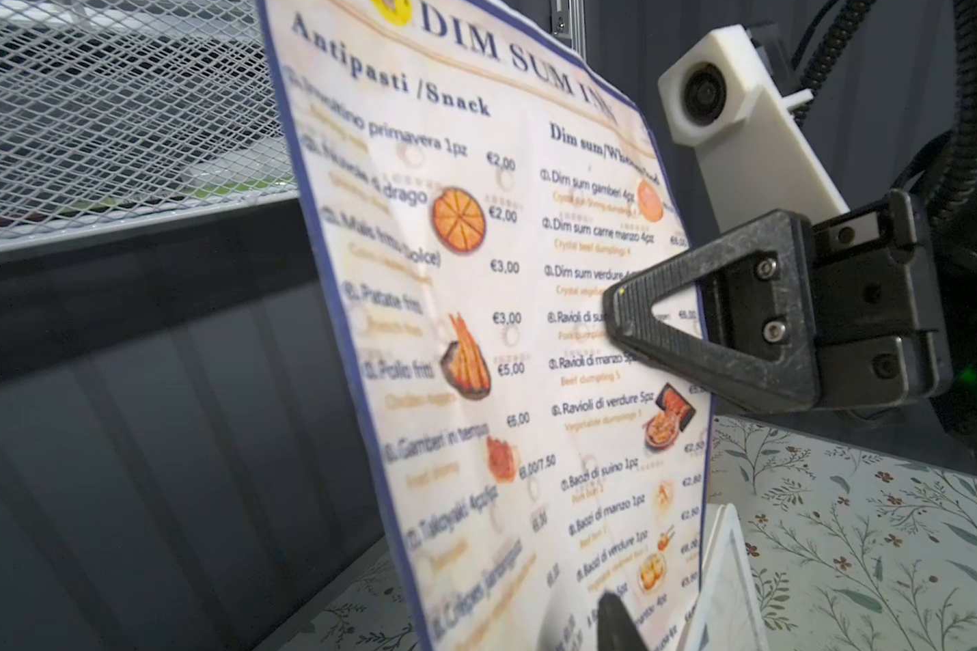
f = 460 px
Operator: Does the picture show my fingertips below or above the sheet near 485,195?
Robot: below
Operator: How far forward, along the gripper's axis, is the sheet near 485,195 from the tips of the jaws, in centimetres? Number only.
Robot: 5.6
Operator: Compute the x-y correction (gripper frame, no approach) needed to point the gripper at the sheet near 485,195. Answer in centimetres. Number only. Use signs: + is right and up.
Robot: [-1.3, 7.0]
